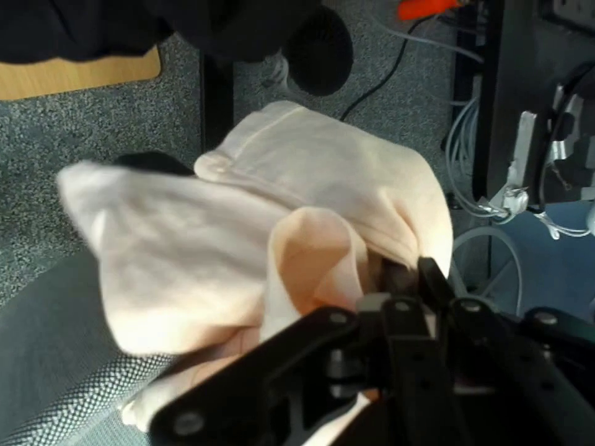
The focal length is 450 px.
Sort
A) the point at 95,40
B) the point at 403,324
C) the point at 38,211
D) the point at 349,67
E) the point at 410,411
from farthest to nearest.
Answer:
the point at 349,67, the point at 38,211, the point at 95,40, the point at 403,324, the point at 410,411

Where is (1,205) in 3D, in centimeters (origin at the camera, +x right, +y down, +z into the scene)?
(-54.8, -3.2, 88.6)

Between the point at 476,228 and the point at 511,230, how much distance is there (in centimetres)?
12.1

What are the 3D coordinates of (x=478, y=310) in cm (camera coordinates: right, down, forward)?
(5.0, 2.4, 12.3)

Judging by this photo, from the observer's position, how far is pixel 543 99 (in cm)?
37.2

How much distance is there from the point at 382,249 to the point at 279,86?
41.38 inches

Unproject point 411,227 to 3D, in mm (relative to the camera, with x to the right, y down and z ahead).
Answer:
(43, 2, 168)

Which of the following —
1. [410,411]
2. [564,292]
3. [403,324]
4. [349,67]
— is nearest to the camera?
[410,411]

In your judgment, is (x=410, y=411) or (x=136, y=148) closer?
(x=410, y=411)

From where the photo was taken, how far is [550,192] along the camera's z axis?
0.40m

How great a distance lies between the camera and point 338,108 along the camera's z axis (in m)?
1.25

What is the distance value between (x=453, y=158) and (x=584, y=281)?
541mm

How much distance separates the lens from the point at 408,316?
0.12m

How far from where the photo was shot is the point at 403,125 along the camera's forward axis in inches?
54.02

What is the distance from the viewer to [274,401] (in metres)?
0.10

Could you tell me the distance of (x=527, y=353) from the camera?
3.77 inches

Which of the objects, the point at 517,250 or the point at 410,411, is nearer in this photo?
the point at 410,411

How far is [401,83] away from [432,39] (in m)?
0.18

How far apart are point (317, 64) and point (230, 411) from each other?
117.3cm

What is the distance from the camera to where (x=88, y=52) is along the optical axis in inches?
8.24

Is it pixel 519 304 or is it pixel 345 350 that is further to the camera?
pixel 519 304

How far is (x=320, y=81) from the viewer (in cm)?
118.7

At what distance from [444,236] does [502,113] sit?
222 mm
